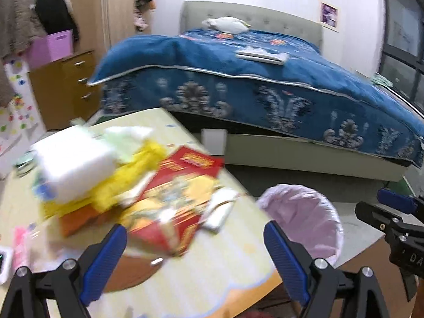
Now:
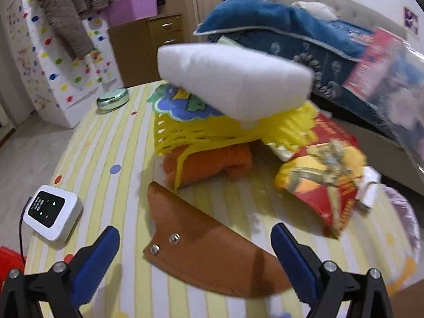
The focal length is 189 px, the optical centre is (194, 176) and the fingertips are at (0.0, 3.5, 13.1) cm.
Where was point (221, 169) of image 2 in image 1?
[86, 221]
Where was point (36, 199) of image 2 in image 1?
out of view
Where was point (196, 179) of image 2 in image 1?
[73, 230]
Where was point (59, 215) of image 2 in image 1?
[4, 265]
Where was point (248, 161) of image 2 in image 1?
[98, 214]
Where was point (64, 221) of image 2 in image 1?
[8, 268]
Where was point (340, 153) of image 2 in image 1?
[183, 187]
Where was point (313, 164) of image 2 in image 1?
[150, 205]
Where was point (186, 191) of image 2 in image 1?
[71, 238]
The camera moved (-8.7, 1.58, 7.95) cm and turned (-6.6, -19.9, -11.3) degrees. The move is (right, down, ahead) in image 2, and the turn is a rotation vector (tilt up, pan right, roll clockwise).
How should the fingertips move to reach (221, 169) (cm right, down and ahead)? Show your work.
Match in image 1: (86, 221)
Lens distortion: too large to triangulate
Depth by eye ~ 16.2 cm
Right of the camera = (x - centre x) * depth / focal length = (221 - 194) * 16.2 / 189 = 2.3 cm
Down from the camera = (y - centre y) * depth / focal length = (169 - 176) * 16.2 / 189 = -0.6 cm
From the fingertips = (right, down, depth) - fingertips = (2.3, -0.6, 16.2) - (0.0, 3.5, 13.1) = (2.3, -4.1, 3.1) cm
Between the fingers? no
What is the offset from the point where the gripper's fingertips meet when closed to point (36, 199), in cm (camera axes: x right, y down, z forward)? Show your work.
Match in image 1: out of view, so can't triangulate
Depth by eye ~ 17.2 cm
Right of the camera ~ -19.7 cm
Down from the camera ~ 2.9 cm
From the fingertips = (right, down, depth) - fingertips = (-19.7, 2.9, 17.2) - (0.0, 3.5, 13.1) = (-19.7, -0.6, 4.1) cm
Between the fingers? no
